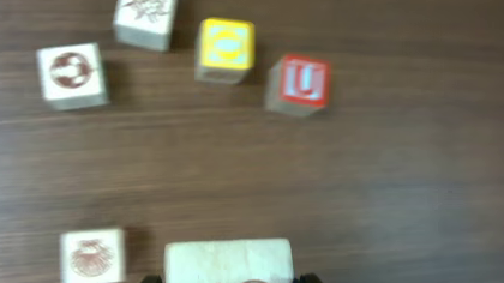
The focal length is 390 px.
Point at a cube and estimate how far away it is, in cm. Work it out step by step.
Location: (145, 7)
Endpoints: (117, 9), (173, 21)
Size in pixels = sqrt((173 - 117)**2 + (21 - 9)**2) = 57 px
Physical size ~ 3.3 cm
Depth = focal length * physical size / size in pixels = 390 * 3.3 / 57 = 22.6 cm
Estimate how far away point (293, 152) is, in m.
0.269
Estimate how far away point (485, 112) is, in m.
0.304
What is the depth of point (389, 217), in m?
0.279
